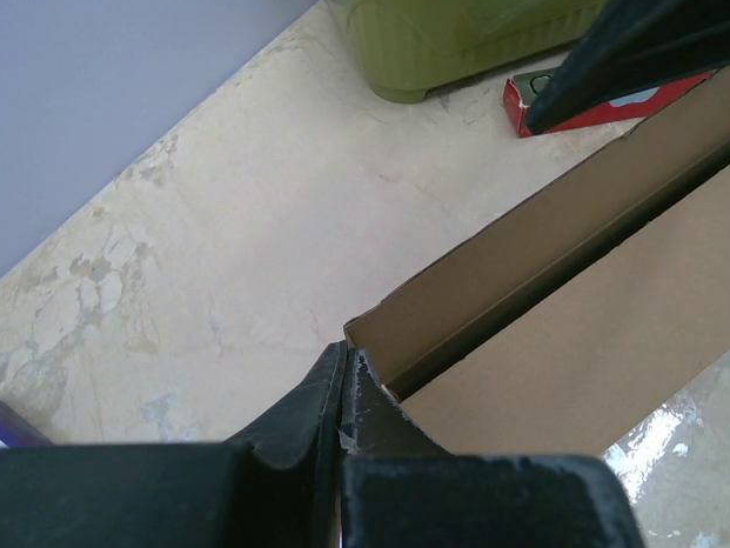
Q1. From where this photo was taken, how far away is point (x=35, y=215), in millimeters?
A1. 478

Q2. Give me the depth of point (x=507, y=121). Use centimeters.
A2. 48.1

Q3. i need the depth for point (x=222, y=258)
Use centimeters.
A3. 45.2

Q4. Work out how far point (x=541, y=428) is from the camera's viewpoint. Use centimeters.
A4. 17.4

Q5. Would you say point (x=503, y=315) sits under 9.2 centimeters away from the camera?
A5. No

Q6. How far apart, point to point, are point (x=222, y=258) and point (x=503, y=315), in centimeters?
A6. 32.6

